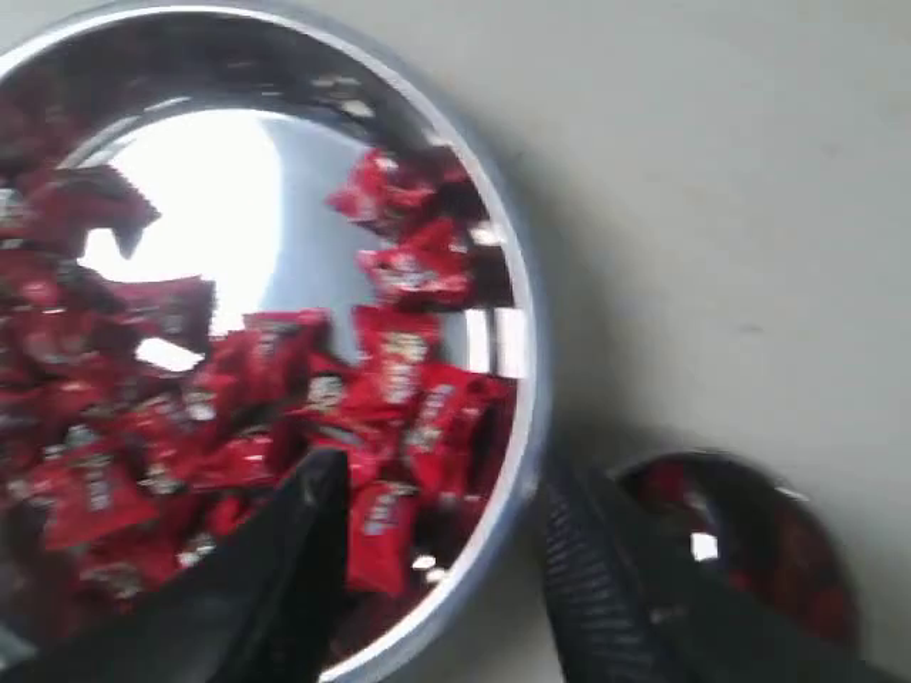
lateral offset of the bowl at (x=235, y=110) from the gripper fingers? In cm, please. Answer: left by 8.1
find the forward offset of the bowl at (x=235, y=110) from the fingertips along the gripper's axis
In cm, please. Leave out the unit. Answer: 18.0
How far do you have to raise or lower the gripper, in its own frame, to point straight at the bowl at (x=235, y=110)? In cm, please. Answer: up by 5.0
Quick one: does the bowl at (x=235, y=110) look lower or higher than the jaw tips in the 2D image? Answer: higher
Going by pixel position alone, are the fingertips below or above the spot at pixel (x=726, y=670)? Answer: above
